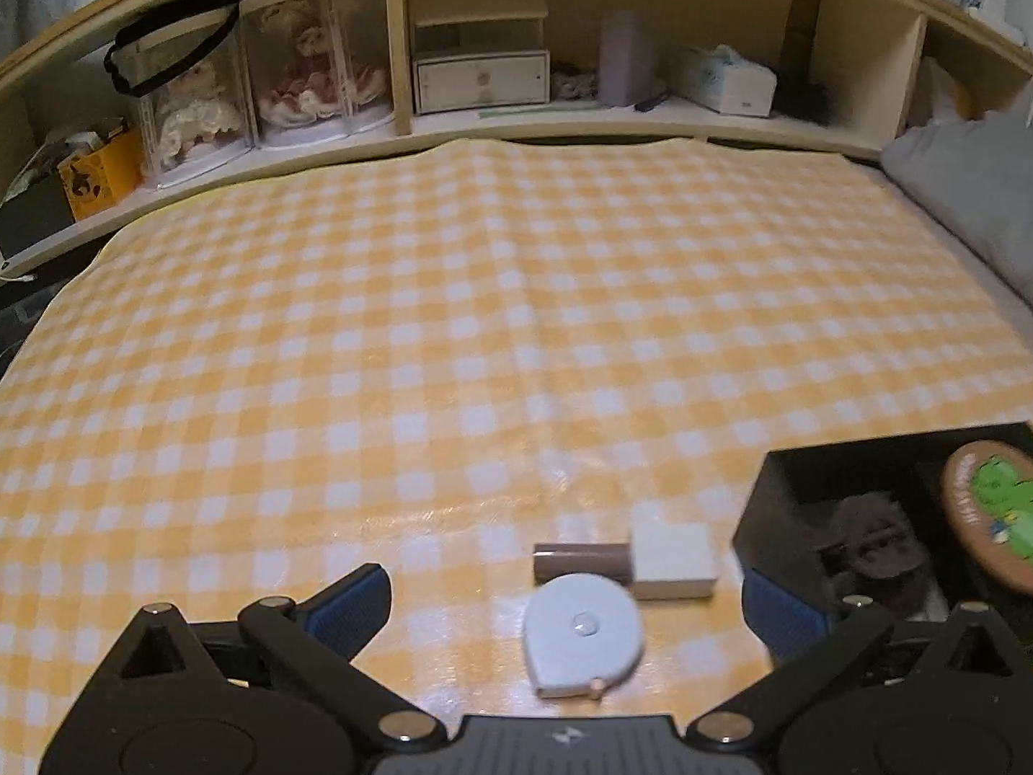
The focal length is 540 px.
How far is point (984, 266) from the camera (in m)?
0.493
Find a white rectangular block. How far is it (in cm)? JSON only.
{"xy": [672, 559], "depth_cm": 24.2}
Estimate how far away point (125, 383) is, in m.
0.295
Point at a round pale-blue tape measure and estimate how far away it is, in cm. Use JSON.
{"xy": [583, 631], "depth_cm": 22.1}
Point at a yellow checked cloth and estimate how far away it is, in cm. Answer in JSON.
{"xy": [495, 321], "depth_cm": 35.7}
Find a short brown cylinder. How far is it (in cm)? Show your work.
Location: (582, 559)
Endpoints: (533, 564), (631, 564)
Size in pixels = 631 − 533 = 98 px
Real size ≈ 4.5 cm
Distance = focal length × real size ÷ size in pixels = 540 × 4.5 ÷ 98 = 24.8 cm
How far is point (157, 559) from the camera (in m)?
0.225
